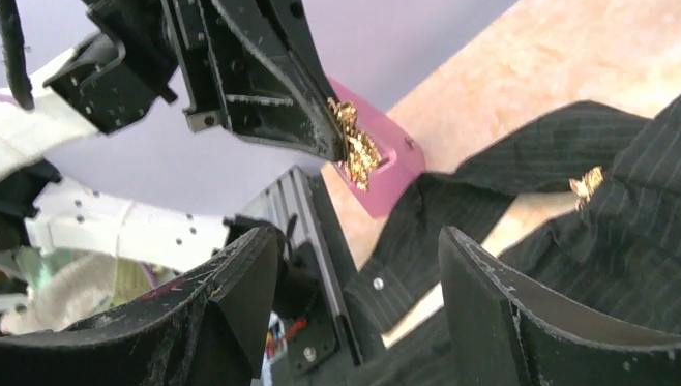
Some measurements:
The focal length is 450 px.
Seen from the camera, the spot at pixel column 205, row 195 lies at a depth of 846 millimeters.
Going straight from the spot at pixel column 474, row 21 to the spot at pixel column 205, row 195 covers 581 millimeters.
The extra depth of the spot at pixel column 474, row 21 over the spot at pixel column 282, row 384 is 228 millimeters.
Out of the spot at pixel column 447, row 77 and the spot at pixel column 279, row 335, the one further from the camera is the spot at pixel column 447, row 77.
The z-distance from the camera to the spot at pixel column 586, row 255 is 341 millimeters.
